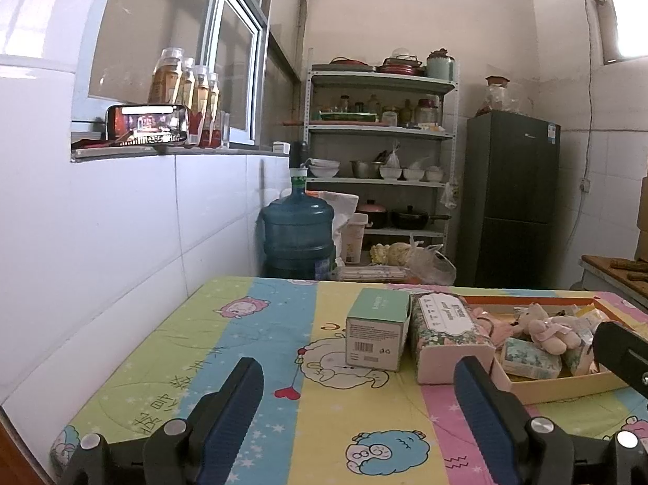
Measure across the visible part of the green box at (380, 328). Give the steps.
True size ≈ 6.8 cm
Edge pixels: (346, 324), (407, 332)
Apparent size = sqrt((407 - 346)^2 + (332 - 324)^2) = 62 px
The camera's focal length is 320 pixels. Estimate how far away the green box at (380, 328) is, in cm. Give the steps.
Distance = focal length * true size / apparent size = 320 * 6.8 / 62 = 35.1 cm
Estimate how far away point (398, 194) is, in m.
2.272
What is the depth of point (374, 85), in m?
1.982
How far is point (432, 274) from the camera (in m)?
1.225
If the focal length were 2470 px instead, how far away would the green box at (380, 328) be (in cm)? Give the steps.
Distance = focal length * true size / apparent size = 2470 * 6.8 / 62 = 270.9 cm
